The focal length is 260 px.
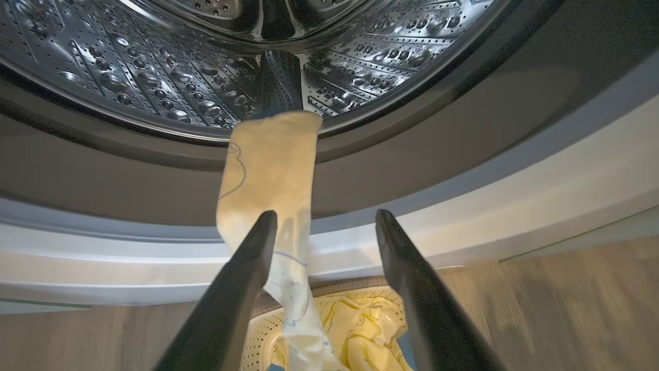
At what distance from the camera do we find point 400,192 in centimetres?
16.6

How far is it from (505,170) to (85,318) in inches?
26.66

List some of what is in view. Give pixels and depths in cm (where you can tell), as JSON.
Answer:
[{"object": "drum lip", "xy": [149, 127], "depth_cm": 19.9}, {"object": "pale yellow bear-print garment", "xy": [270, 163]}]

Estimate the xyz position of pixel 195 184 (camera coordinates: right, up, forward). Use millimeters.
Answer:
(-101, 1, 193)

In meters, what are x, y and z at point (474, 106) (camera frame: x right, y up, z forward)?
(0.085, 0.046, 0.149)

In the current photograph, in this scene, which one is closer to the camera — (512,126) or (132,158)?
(512,126)

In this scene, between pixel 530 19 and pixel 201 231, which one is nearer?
pixel 530 19

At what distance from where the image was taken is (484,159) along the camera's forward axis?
13.6cm

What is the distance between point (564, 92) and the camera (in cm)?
10.5

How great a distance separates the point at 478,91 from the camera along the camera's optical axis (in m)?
0.15

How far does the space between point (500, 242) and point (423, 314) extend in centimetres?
16.3

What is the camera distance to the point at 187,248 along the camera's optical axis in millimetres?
210

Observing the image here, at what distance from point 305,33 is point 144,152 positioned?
0.32m

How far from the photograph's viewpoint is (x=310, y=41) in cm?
40.9

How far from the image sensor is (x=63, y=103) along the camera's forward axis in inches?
6.35

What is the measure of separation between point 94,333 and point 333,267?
19.68 inches

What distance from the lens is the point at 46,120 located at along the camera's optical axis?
0.15m
